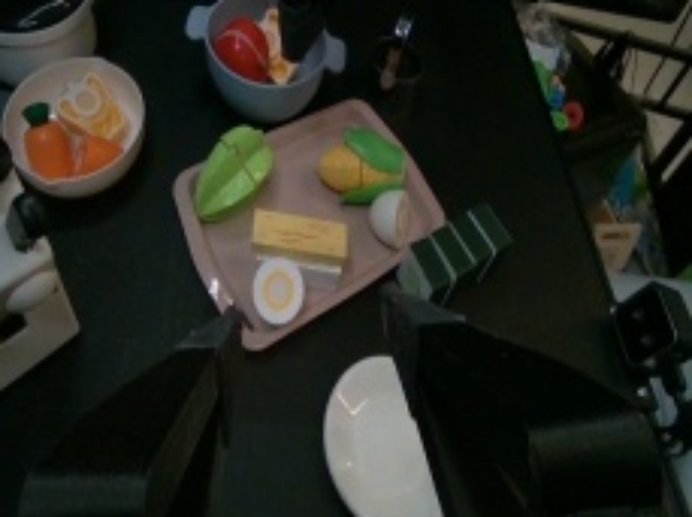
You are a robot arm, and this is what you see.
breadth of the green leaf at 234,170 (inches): 1.9
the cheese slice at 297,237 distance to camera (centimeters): 37.9
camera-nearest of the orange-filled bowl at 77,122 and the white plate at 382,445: white plate
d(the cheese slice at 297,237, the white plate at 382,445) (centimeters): 13.5
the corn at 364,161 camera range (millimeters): 431
